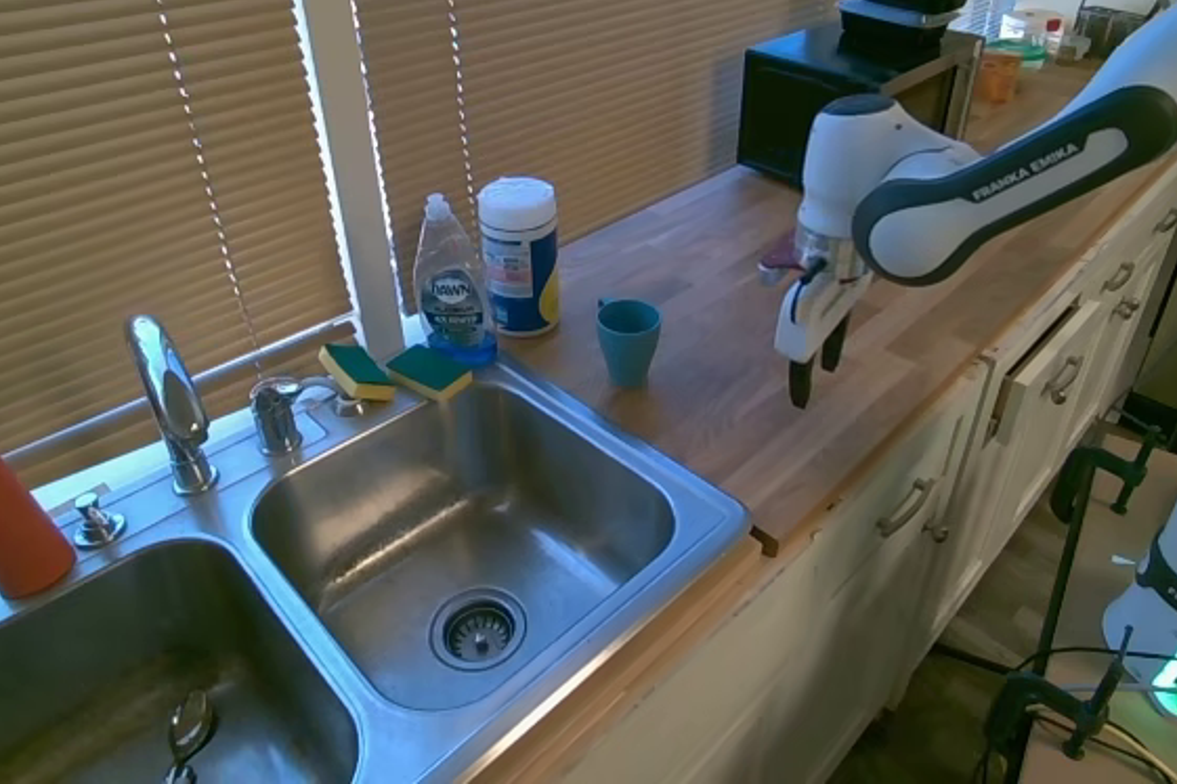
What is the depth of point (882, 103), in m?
0.799
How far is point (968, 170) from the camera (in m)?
0.695
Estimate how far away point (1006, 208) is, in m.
0.683
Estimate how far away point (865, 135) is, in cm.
79.3
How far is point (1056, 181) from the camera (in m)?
0.660
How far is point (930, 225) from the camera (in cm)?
70.8
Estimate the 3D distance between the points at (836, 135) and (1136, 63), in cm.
24.5
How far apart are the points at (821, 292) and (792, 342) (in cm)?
6.0
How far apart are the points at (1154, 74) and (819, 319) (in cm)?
36.3
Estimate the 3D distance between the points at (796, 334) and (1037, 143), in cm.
29.3
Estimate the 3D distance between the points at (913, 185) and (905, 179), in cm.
2.5
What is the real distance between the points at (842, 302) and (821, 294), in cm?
8.1
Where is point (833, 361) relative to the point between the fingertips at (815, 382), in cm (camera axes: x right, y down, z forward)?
2.8, -2.3, 1.9
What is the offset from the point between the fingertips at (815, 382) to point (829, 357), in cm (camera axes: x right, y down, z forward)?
2.3, -2.8, 2.0
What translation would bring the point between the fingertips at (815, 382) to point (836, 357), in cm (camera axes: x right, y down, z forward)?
2.9, -2.8, 1.5
